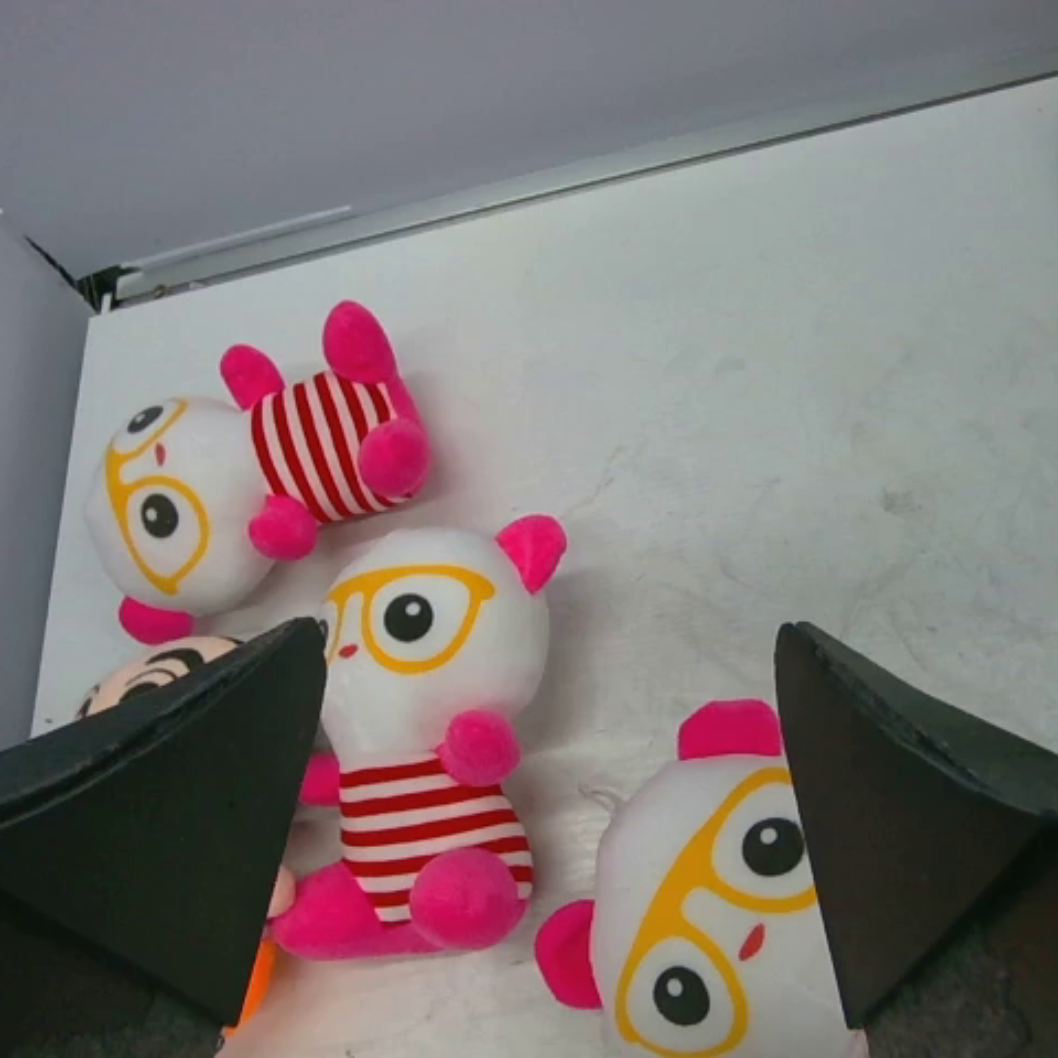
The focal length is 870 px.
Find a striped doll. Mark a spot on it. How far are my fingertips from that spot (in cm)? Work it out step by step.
Where the fingertips would meet: pixel (552, 638), depth ~ 14.9 cm
Striped doll: pixel (212, 490), depth ~ 42.4 cm
Forward = object depth - fingertip depth = 42.4 - 14.9 = 27.5 cm
Right of the fingertips ~ -17.6 cm
Down from the fingertips ~ -4.1 cm
Straight-line distance = sqrt(forward**2 + right**2 + down**2) = sqrt(27.5**2 + (-17.6)**2 + (-4.1)**2) = 32.9 cm
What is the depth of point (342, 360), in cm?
44.8
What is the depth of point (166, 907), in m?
0.093
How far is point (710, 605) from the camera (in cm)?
42.7
